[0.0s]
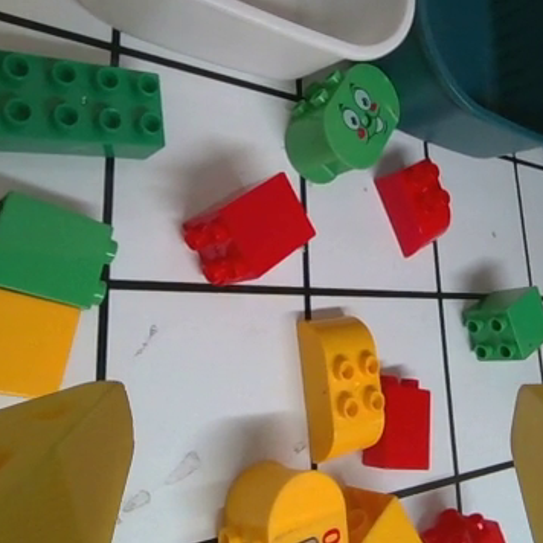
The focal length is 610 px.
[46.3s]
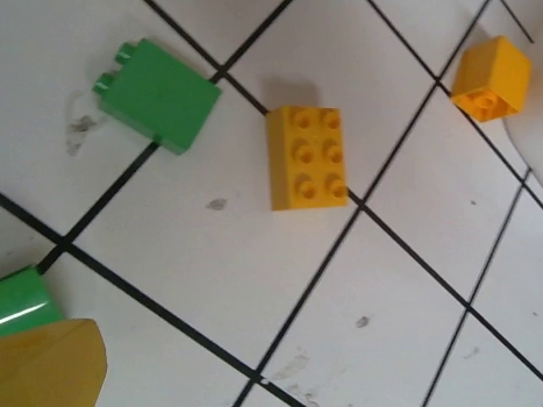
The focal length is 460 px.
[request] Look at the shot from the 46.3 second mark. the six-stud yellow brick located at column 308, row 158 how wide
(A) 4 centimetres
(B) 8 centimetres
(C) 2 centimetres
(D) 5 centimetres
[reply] (A) 4 centimetres
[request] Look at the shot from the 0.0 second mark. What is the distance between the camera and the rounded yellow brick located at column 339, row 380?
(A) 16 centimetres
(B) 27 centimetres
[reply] (B) 27 centimetres
